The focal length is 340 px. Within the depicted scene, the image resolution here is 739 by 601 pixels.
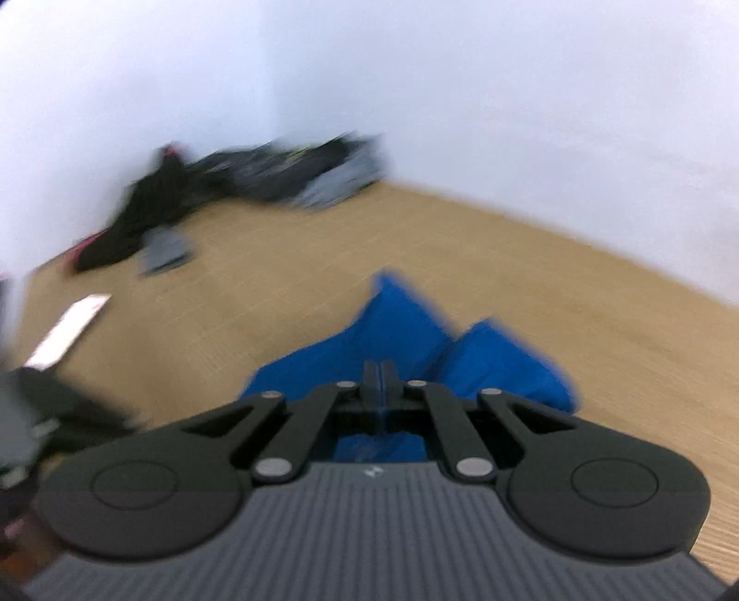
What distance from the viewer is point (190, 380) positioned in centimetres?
31.5

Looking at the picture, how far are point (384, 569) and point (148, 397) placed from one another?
352mm

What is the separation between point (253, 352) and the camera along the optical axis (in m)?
0.351

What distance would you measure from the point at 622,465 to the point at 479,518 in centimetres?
3.5

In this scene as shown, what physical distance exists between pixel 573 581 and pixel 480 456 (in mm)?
35

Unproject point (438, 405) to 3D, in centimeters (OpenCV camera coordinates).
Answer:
(1.6, 2.4, 9.0)

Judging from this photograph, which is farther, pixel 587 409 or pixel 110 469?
pixel 587 409

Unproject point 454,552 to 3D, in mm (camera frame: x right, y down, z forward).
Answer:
(12, 35, 41)

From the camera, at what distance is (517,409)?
86 mm

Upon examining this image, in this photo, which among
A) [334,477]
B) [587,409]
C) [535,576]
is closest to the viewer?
[535,576]

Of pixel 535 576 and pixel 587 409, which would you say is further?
pixel 587 409

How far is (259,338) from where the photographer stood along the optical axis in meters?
0.369

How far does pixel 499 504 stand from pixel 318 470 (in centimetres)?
3.4

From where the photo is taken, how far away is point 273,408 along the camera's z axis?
0.087 meters

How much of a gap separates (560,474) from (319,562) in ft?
0.153

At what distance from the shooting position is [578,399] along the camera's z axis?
0.877 feet

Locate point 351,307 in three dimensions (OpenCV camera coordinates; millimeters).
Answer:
(-30, -10, 409)

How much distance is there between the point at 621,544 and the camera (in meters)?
0.036

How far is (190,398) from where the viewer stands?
0.967 ft

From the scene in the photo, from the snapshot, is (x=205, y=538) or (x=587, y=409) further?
(x=587, y=409)

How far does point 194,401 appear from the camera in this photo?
292mm

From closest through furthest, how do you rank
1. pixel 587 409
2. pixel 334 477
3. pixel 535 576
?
pixel 535 576 → pixel 334 477 → pixel 587 409
